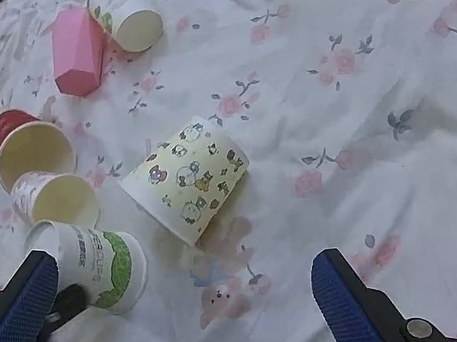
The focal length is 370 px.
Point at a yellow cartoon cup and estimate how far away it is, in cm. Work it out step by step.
Pixel: (184, 182)
Edges: (154, 217), (225, 134)
Size in pixels = √((225 − 154)² + (217 − 134)²) = 109 px
Actual size ≈ 6.9 cm
Depth = focal length × actual size / size in pixels = 370 × 6.9 / 109 = 23.4 cm
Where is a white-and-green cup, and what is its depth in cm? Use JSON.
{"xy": [101, 261], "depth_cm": 25.9}
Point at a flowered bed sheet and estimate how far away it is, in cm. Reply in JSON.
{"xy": [449, 105], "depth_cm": 18.3}
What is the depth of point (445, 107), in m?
0.185
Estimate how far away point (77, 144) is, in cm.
39.6
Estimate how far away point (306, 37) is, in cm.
26.8
